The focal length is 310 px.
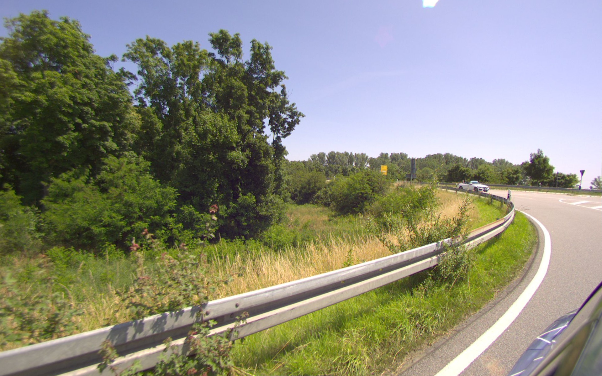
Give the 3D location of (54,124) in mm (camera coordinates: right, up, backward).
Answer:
(-17543, 4194, -22492)

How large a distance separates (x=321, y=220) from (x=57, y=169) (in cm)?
3013

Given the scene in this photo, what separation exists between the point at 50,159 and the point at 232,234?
14418 millimetres

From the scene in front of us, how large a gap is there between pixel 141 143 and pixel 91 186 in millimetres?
5184

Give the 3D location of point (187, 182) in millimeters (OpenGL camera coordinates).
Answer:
(-8343, 169, -23603)

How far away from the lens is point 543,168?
52.4m

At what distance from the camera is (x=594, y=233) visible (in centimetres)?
984

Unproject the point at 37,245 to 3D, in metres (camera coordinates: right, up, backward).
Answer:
(-16.00, -3.64, -19.16)

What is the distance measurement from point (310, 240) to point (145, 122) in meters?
16.7

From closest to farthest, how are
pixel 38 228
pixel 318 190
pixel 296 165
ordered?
pixel 38 228, pixel 318 190, pixel 296 165

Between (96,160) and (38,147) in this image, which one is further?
(96,160)

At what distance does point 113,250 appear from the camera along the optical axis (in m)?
22.3

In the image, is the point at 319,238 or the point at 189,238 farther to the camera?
the point at 319,238

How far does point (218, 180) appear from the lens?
23902 mm

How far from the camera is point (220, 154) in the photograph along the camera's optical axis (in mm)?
23237

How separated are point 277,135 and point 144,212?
2323 cm

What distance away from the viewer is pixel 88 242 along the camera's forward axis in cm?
2051

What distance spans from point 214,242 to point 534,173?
5585 cm

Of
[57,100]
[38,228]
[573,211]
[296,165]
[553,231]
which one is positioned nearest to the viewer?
[553,231]

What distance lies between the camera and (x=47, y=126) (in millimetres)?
22985

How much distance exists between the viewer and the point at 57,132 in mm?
22890

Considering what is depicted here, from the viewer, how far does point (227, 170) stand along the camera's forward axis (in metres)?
24.5

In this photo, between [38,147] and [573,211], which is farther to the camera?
[38,147]
